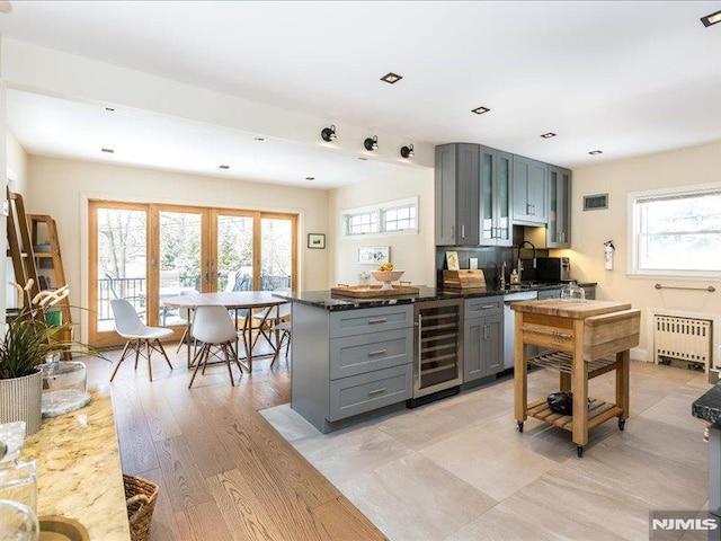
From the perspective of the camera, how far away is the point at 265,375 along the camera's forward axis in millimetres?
4074

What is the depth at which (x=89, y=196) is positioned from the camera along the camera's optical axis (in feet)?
16.3

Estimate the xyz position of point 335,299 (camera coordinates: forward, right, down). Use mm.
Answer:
(3027, -198, 225)

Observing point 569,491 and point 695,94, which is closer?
point 569,491

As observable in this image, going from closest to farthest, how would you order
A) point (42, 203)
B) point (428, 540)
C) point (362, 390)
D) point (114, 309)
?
1. point (428, 540)
2. point (362, 390)
3. point (114, 309)
4. point (42, 203)

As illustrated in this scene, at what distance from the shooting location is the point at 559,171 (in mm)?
5152

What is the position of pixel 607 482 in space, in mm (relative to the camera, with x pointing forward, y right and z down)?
(2127, 1359, 1167)

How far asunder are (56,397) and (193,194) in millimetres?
4720

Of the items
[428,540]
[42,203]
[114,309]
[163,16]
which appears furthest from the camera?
[42,203]

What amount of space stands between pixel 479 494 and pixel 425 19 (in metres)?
2.51

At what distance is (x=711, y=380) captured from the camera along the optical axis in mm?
2828

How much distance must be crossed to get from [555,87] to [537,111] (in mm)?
462

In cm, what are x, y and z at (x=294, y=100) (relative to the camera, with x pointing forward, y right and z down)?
(310, -53, -136)

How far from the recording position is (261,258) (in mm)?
6402

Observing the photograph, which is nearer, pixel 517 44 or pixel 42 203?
pixel 517 44

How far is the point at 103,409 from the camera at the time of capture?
4.57 ft

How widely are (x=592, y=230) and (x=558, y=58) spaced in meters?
3.34

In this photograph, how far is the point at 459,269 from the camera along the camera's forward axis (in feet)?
14.1

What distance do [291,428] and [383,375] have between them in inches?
30.6

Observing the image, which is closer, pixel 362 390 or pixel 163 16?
pixel 163 16

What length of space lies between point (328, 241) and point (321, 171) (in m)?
1.73

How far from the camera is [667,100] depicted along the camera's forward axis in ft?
9.96

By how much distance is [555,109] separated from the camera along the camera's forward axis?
325cm
